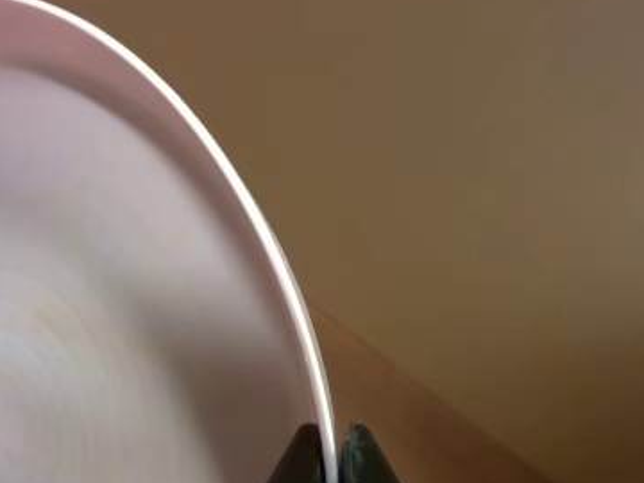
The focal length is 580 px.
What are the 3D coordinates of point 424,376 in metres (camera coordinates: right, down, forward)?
(0.138, 0.181, 0.777)

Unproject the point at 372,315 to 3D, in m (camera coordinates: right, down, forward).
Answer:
(0.063, 0.091, 0.716)

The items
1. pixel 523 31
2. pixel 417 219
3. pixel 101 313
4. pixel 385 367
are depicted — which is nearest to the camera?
pixel 101 313

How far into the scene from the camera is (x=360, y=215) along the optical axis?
2.064ft

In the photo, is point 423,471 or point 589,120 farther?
point 423,471

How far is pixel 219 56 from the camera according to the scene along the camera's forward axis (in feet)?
1.746

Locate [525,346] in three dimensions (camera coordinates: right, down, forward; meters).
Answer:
(0.259, 0.134, 0.736)

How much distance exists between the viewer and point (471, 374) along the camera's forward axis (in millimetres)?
773

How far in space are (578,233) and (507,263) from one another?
0.273 ft

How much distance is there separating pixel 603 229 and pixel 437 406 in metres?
0.329

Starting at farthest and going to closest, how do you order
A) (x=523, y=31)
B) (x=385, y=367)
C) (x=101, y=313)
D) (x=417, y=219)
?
(x=385, y=367) > (x=417, y=219) > (x=523, y=31) > (x=101, y=313)

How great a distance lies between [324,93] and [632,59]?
0.914 feet

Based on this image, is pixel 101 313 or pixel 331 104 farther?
pixel 331 104

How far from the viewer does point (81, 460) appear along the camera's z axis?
13.6 cm

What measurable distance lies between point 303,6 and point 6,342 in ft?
1.415

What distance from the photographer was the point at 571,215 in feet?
2.020

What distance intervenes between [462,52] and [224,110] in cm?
22.9

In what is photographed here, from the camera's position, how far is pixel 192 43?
1.727 ft

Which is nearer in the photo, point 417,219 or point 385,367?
point 417,219

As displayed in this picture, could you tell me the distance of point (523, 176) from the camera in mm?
591

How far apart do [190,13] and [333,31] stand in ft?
0.416

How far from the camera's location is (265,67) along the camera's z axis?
536 millimetres

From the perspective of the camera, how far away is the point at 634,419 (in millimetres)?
807
